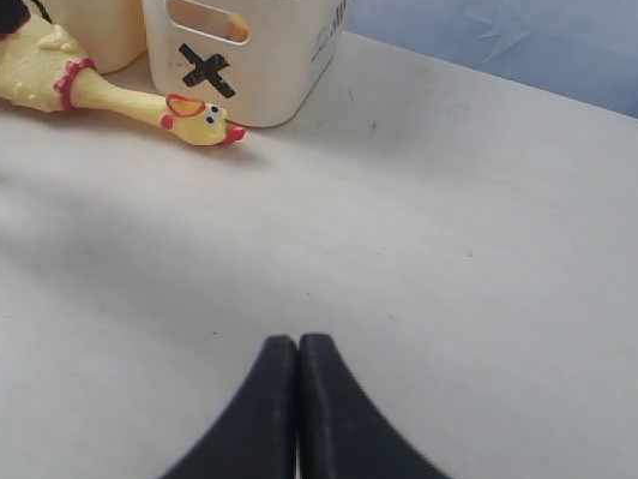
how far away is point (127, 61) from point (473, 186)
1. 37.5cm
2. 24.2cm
1.

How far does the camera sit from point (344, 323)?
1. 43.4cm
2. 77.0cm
1.

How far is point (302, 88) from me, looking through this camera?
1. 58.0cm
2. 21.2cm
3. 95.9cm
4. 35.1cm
1.

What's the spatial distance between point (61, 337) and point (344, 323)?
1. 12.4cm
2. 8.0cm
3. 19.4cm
3.

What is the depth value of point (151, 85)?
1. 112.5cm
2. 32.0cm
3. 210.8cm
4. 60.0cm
4.

